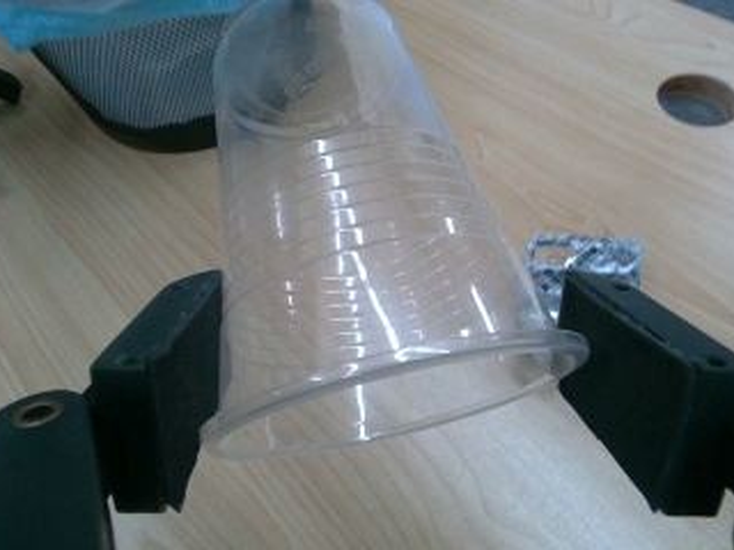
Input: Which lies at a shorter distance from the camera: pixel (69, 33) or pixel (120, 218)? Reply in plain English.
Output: The closer one is pixel (69, 33).
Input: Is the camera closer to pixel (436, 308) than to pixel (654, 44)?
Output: yes
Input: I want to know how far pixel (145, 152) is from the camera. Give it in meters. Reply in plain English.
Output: The camera is 0.350 metres from pixel (145, 152).
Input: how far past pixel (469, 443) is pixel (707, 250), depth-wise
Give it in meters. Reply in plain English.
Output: Pixel (707, 250) is 0.041 metres farther back.
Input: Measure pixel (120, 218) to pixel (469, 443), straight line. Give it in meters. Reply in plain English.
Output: Approximately 0.255 metres.
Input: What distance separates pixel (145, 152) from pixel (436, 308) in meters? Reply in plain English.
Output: Roughly 0.335 metres in a straight line.
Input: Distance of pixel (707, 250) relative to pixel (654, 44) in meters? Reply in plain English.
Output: The distance is about 0.175 metres.
